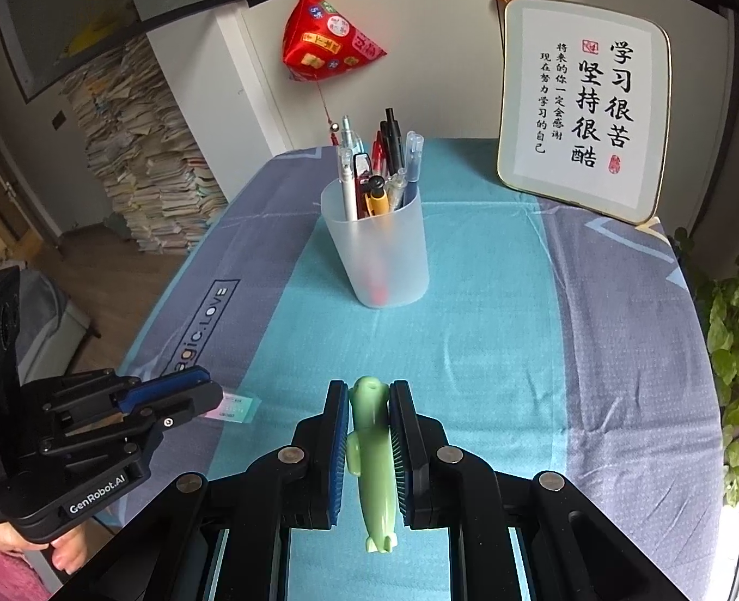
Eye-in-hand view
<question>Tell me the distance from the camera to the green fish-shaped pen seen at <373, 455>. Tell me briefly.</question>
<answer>I'd estimate 4.3 in.</answer>
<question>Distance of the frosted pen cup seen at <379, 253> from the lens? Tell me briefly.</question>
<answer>It's roughly 9.2 in from the lens.</answer>
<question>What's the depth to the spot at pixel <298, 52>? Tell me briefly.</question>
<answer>Estimated at 17.2 in.</answer>
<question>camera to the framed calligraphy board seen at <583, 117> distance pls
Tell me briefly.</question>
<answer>Maybe 10.4 in.</answer>
